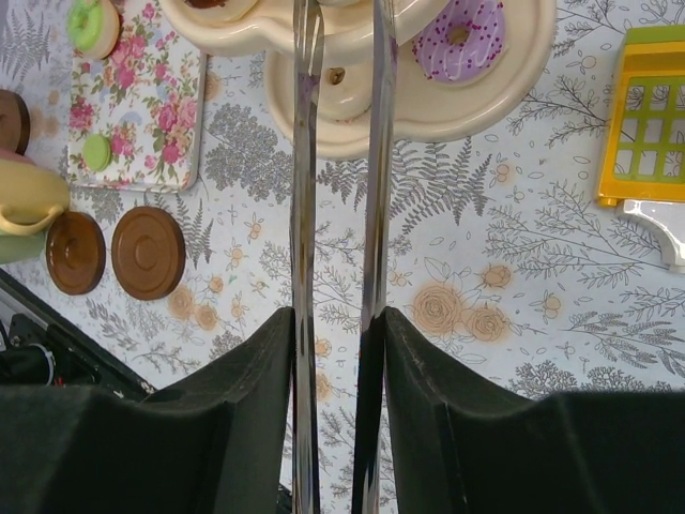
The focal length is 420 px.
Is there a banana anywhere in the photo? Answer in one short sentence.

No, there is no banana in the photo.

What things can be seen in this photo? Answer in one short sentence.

There are donuts, cream-coloured dishes, a floral board, brown round discs, a yellow cup, a yellow and green slotted object and the gripper, all above or on a patterned surface.

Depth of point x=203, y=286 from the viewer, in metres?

0.462

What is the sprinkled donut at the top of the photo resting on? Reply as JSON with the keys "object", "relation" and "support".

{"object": "sprinkled donut", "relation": "on", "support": "cream-coloured plate"}

